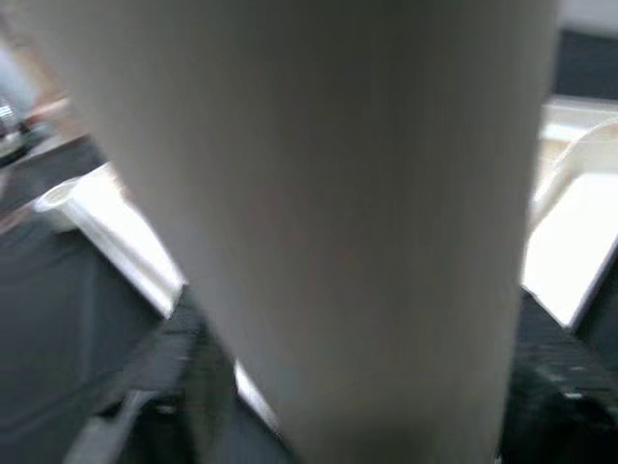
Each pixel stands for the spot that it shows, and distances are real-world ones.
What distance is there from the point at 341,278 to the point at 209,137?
0.024 meters

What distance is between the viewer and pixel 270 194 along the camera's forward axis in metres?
0.045

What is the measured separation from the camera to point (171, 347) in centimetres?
6.6

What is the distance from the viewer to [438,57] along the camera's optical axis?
0.036m

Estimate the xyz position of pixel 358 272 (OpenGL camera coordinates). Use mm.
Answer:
(6, -6, -49)

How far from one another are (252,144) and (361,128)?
0.47 inches

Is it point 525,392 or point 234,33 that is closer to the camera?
point 234,33

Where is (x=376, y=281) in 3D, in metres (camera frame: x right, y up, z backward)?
(0.009, -0.007, -0.049)

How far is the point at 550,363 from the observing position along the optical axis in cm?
6.1

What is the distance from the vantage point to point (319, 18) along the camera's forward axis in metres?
0.035

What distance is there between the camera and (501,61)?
39 millimetres

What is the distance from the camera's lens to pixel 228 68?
39mm

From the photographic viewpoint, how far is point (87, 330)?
0.319m

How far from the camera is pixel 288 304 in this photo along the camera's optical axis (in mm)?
54

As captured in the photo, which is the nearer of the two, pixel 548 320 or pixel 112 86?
pixel 112 86

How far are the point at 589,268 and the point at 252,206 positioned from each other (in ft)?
0.747

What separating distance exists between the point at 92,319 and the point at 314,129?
1.158ft

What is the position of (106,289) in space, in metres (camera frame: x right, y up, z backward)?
(-0.184, -0.058, -0.349)

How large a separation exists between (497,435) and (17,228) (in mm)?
572

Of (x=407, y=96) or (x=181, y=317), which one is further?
(x=181, y=317)

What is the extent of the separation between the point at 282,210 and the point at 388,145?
0.014 meters
